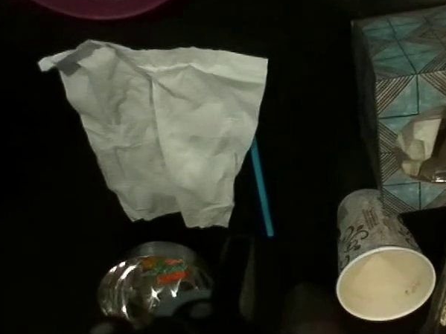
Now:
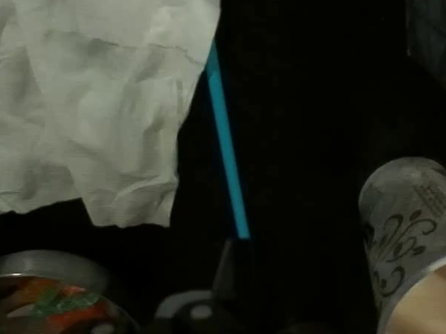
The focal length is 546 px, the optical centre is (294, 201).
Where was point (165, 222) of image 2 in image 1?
[225, 225]
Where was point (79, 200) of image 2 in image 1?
[179, 213]
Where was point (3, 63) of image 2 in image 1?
[144, 145]
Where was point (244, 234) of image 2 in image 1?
[270, 233]
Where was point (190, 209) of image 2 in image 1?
[240, 217]
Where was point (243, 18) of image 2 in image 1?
[269, 121]
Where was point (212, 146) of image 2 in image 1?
[252, 184]
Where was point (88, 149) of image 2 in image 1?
[188, 190]
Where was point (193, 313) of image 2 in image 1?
on the gripper
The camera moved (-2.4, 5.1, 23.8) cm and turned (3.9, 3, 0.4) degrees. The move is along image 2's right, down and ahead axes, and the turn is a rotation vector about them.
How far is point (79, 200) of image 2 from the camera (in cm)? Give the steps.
In image 1: (179, 213)
Lens distortion: small
Without the rotation = (179, 213) rotated by (-3.9, -3, -0.4) degrees = (148, 252)
Disparity in x = 148 − 79 = 69 px
Pixels from centre = 148 − 294 = -146 px
Depth = (focal length × move right − pixels from centre × move ahead) ÷ disparity = (546 × (-2.4) − (-146) × 23.8) ÷ 69 = (-1310.4 − (-3474.8)) ÷ 69 = 2164.4 ÷ 69 = 31.4 cm
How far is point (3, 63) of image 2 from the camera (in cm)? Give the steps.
In image 1: (144, 145)
Lens distortion: small
Without the rotation = (144, 145) rotated by (-3.9, -3, -0.4) degrees = (113, 183)
Disparity in y = 183 − 63 = 120 px
Pixels from centre = 183 − 201 = -18 px
Depth = (focal length × move down − pixels from centre × move ahead) ÷ disparity = (546 × 5.1 − (-18) × 23.8) ÷ 120 = (2784.6 − (-428.4)) ÷ 120 = 3213 ÷ 120 = 26.8 cm
